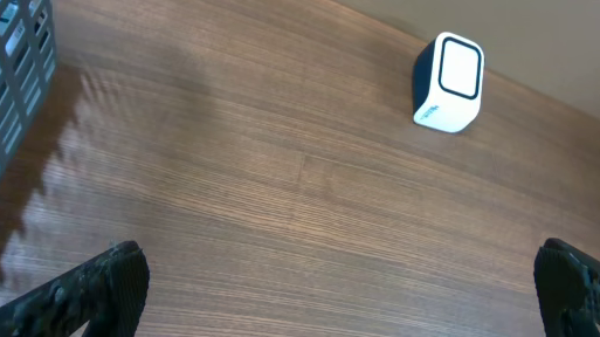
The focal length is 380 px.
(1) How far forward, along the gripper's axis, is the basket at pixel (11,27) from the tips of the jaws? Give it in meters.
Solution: The basket at pixel (11,27) lies ahead of the gripper tips, along the gripper axis, by 0.17 metres.
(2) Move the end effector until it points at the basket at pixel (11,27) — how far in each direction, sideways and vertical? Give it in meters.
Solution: The in-plane displacement between the gripper axis and the basket at pixel (11,27) amounts to 0.21 metres to the left and 0.02 metres up.
